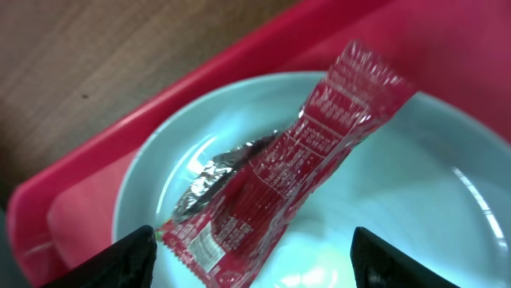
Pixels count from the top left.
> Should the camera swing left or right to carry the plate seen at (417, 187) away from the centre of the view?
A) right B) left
B
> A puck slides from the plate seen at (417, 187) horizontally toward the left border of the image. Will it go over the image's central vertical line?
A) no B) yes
B
